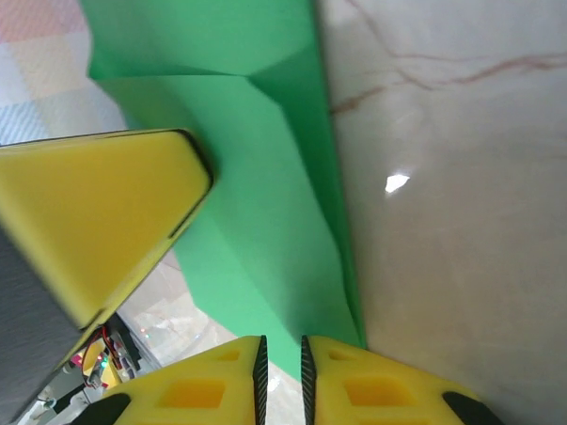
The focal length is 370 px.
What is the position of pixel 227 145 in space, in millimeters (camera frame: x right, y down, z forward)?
(-13, -15, 82)

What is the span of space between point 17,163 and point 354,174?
0.058 metres

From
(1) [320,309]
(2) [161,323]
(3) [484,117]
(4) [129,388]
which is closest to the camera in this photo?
(3) [484,117]

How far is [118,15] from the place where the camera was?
0.097 m

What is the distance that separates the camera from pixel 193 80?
0.269ft

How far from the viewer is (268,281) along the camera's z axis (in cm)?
9.7

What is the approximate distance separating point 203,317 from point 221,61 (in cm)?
12.0

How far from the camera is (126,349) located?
1.328ft

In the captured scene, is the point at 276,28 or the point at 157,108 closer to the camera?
the point at 276,28

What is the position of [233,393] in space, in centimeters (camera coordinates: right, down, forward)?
(-0.9, 3.1, 6.3)

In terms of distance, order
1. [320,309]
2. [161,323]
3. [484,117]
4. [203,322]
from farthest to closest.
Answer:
[161,323] → [203,322] → [320,309] → [484,117]

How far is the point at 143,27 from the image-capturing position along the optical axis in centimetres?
9.0

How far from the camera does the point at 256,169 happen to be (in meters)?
0.079

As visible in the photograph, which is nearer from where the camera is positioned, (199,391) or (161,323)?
(199,391)

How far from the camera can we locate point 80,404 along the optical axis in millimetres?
1202

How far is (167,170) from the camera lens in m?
0.080

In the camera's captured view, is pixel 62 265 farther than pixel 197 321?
No

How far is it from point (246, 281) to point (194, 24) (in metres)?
0.069

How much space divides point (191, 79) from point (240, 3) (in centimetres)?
2.4

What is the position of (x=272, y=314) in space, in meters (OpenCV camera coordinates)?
(-0.003, 0.030, 0.108)

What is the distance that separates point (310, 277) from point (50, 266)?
0.167ft

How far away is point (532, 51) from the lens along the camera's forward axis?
3.7 cm

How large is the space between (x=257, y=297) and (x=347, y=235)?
5.1 centimetres
